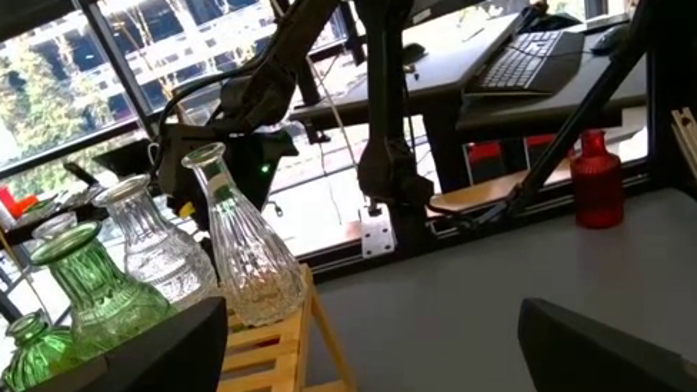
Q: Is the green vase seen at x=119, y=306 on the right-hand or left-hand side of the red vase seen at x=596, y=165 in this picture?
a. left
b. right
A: a
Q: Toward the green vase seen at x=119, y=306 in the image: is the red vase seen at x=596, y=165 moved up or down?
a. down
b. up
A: a
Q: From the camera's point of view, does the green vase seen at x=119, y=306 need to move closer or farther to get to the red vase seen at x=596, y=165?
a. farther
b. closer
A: a
